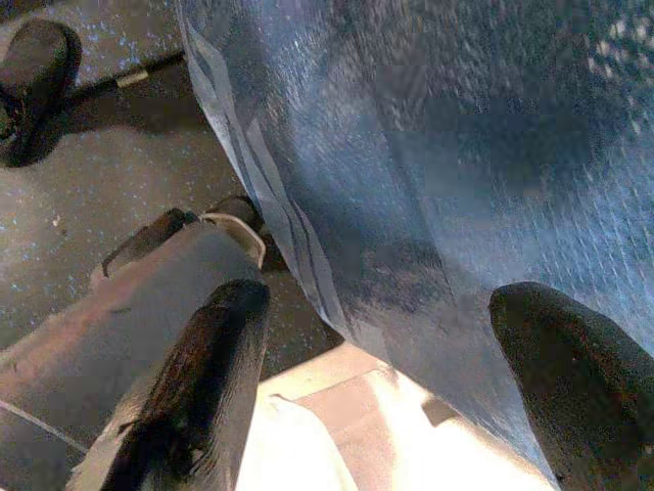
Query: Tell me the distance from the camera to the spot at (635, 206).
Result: about 8.0 cm
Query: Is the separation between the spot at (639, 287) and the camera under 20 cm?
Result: yes
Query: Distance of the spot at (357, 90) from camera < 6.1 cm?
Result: no
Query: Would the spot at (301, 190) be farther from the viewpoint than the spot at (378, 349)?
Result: no
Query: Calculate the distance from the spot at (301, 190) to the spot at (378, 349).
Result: about 10.6 cm
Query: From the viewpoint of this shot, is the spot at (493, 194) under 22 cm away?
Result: yes
